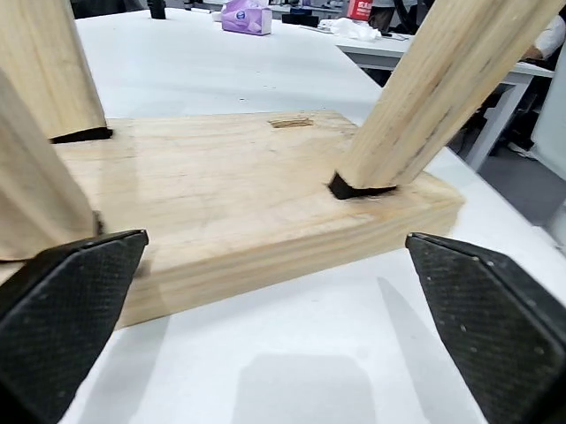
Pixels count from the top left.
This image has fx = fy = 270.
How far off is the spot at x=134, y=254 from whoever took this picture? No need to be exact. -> 9 centimetres
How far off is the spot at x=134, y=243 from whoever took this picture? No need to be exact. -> 9 centimetres
